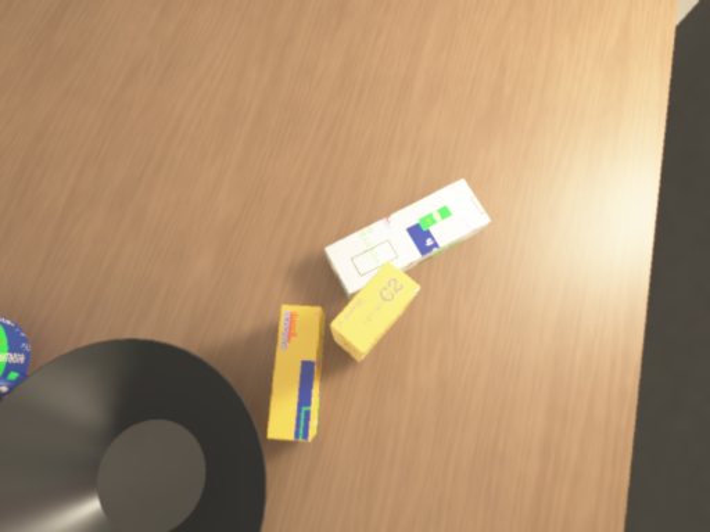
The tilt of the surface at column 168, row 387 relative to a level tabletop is 45°.
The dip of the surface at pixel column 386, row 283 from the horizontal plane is 0°.
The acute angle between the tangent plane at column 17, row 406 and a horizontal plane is 49°.
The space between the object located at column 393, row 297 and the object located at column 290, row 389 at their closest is 10 millimeters.
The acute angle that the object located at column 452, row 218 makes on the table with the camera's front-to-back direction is 60°.
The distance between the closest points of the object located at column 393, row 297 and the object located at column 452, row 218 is 6 millimeters.
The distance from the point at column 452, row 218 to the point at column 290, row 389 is 199 millimeters.
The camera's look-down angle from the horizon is 75°.
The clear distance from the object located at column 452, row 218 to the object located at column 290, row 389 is 27 millimeters.
